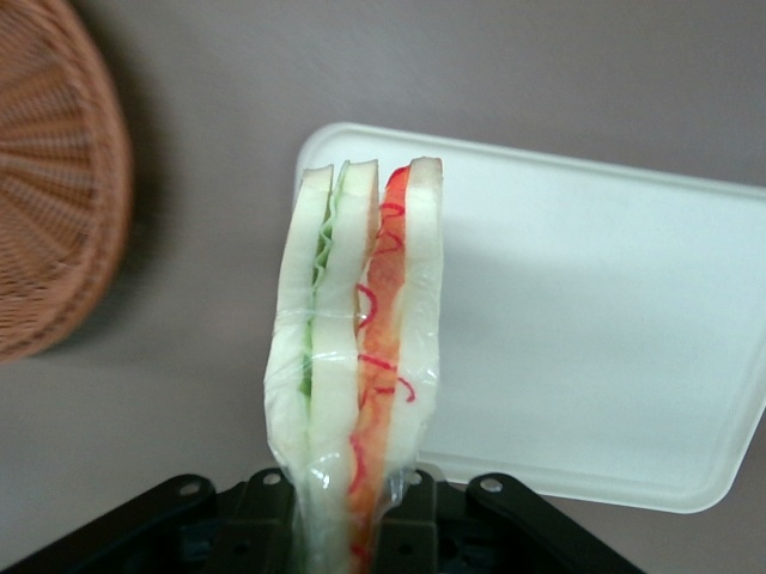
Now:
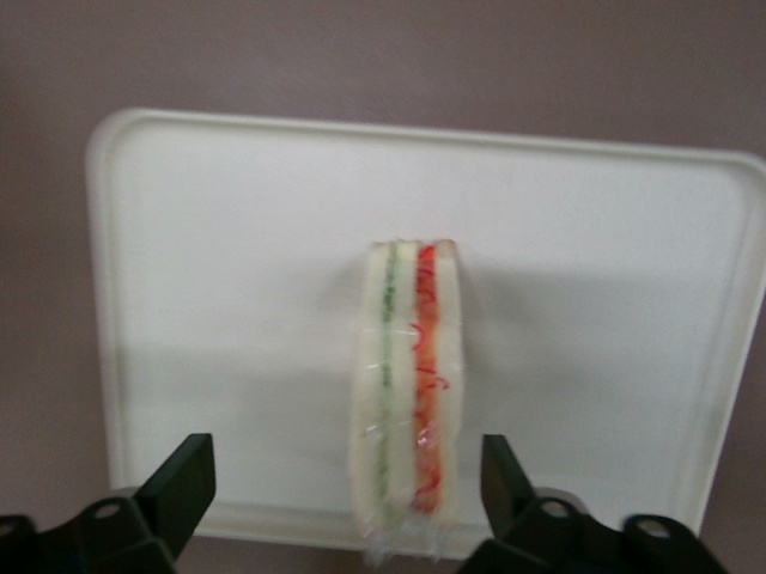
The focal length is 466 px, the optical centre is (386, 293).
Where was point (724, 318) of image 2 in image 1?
out of view
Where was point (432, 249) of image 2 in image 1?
moved
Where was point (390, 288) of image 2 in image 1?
moved
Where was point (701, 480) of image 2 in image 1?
[741, 443]
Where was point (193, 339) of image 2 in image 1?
hidden
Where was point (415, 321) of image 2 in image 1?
moved
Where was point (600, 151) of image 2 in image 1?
[701, 180]
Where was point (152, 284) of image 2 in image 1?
hidden
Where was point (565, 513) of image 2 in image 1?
on the gripper
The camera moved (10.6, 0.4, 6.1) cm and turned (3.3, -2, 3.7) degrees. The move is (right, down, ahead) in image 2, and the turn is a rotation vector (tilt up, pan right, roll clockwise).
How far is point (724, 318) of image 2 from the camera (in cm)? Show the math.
Match in image 1: out of view, so can't triangulate
Depth by eye: about 27.1 cm
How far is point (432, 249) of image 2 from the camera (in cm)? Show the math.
Match in image 1: it moved, so can't triangulate
Depth by eye: about 26.0 cm
